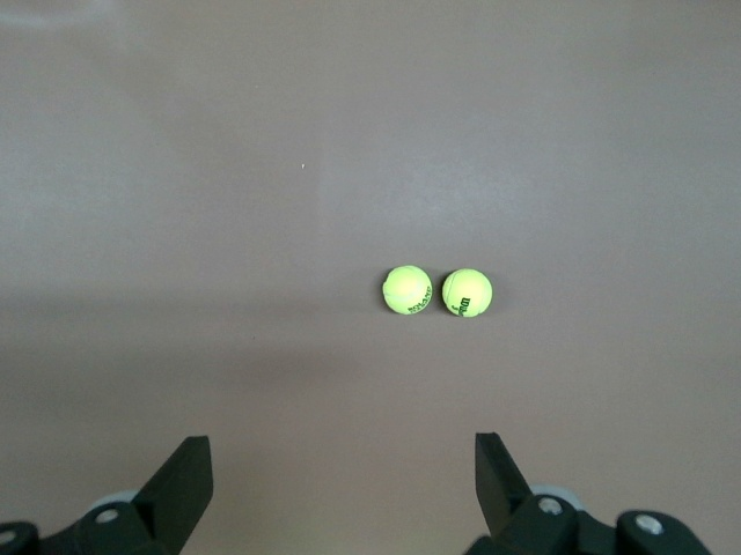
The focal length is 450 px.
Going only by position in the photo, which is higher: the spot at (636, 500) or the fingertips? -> the fingertips
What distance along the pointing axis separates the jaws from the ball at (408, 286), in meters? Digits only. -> 0.430
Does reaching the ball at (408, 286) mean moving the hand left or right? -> right
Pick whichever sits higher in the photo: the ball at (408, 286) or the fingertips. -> the ball at (408, 286)
